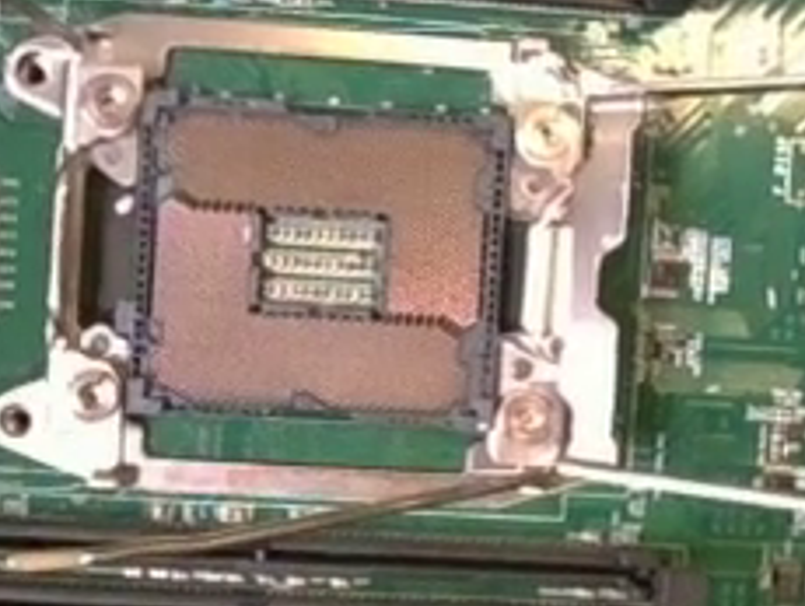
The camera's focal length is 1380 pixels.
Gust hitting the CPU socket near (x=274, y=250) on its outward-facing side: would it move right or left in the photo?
Right.
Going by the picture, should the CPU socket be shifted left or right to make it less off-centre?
Right.
